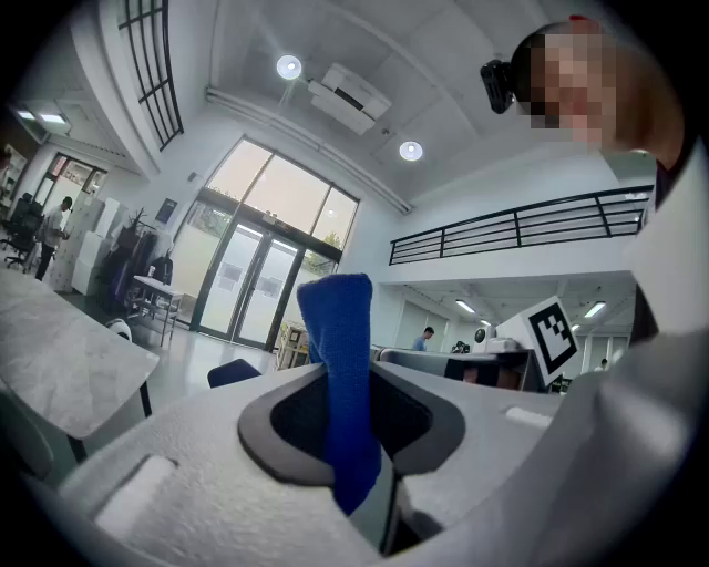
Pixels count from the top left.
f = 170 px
What's the depth of the chair at pixel (235, 373) in this frame?
0.75 metres

How far away from the viewer does pixel (469, 210) sit?
2.90 metres

How far away does pixel (291, 204) sit from the point where this was shot?
3.55 metres

So how far away from us is pixel (215, 164) in this picture?
2.43 metres

Verify: pixel (420, 150) has smaller depth from the camera than pixel (391, 240). Write 1 for yes and 0 for no.
1

I want to know how far pixel (397, 203) is from the camera.
4.43 metres

